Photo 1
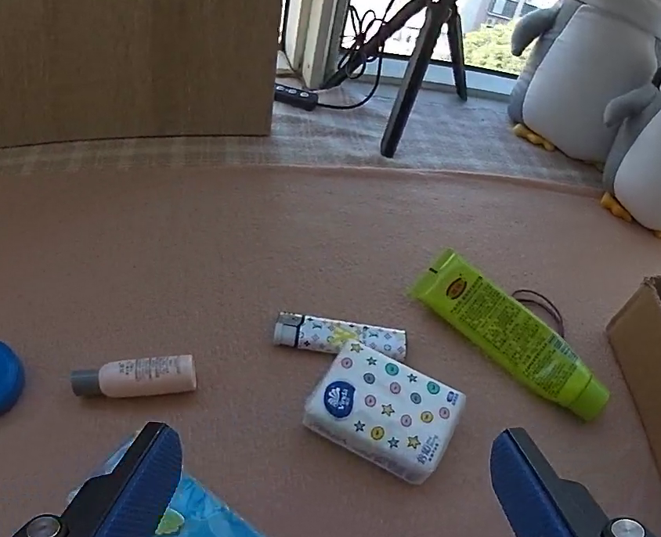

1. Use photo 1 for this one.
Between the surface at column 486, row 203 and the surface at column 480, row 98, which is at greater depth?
Given the surface at column 486, row 203 and the surface at column 480, row 98, the farther one from the lens is the surface at column 480, row 98.
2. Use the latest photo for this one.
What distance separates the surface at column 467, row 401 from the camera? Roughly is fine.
The depth at the surface at column 467, row 401 is 286 mm.
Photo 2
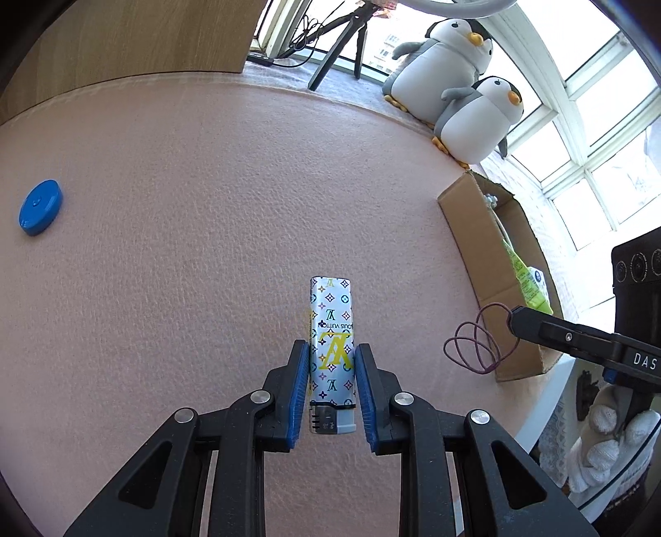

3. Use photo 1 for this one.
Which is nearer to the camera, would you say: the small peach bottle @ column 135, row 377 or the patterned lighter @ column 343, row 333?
Of the small peach bottle @ column 135, row 377 and the patterned lighter @ column 343, row 333, the one in front from the camera's view is the small peach bottle.
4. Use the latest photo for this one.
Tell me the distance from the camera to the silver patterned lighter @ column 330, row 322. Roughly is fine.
The camera sees the silver patterned lighter @ column 330, row 322 at a depth of 126 mm.
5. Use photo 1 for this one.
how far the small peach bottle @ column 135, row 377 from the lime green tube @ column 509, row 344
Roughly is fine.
The lime green tube @ column 509, row 344 lies at a distance from the small peach bottle @ column 135, row 377 of about 233 mm.
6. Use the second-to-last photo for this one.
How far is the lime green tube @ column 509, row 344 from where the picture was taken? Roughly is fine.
Looking through the camera, the lime green tube @ column 509, row 344 is about 303 mm away.
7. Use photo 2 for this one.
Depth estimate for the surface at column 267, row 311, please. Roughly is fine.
The camera sees the surface at column 267, row 311 at a depth of 162 mm.
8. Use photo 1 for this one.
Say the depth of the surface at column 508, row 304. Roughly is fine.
The distance from the camera to the surface at column 508, row 304 comes out to 312 mm.
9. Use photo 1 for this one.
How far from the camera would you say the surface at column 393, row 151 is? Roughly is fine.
Along the camera's viewing axis, the surface at column 393, row 151 is 451 mm out.
